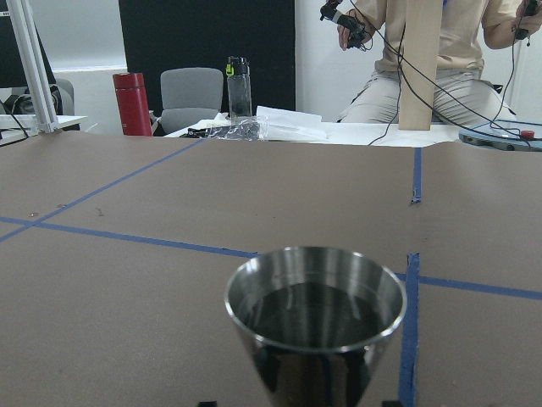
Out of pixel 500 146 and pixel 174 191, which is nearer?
pixel 174 191

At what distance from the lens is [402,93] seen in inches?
46.61

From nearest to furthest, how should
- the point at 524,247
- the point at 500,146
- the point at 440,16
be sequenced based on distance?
1. the point at 524,247
2. the point at 500,146
3. the point at 440,16

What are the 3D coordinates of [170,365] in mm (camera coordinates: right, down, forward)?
(-61, 97, 240)

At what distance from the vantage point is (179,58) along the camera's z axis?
260.0 cm

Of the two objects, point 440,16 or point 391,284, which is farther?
point 440,16

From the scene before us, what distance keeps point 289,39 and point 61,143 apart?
6.172 feet

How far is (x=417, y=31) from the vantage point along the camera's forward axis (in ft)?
3.665

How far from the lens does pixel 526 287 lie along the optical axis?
11.52 inches

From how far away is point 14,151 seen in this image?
2.527ft

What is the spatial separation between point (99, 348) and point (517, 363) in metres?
0.256

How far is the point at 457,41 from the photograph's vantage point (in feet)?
4.858

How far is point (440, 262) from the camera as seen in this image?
0.330 m

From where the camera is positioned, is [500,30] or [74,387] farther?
[500,30]

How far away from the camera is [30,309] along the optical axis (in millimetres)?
298

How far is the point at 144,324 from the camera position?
0.275 metres

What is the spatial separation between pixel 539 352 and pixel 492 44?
1531 millimetres

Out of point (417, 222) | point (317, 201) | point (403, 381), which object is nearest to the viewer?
point (403, 381)

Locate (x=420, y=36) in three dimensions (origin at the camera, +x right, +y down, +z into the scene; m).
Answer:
(0.425, -0.481, 1.121)

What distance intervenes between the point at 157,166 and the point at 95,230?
0.739 feet

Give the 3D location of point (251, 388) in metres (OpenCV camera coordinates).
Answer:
(-0.011, 0.102, 0.220)

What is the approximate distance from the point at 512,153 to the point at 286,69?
202.2 centimetres

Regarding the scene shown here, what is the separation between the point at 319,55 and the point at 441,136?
1.522 meters
